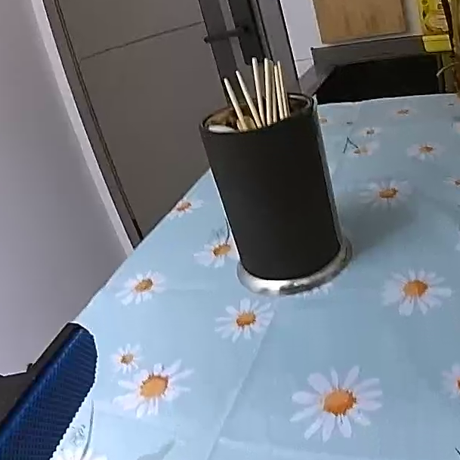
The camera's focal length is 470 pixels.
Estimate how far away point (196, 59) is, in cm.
153.2
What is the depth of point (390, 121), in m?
0.780
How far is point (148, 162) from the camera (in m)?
1.816
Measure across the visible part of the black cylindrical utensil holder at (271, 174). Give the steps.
Physical size ≈ 10.0 cm
Edges: (224, 209), (330, 185)
Size in the image = √((330 - 224)² + (209 - 185)²) = 109 px
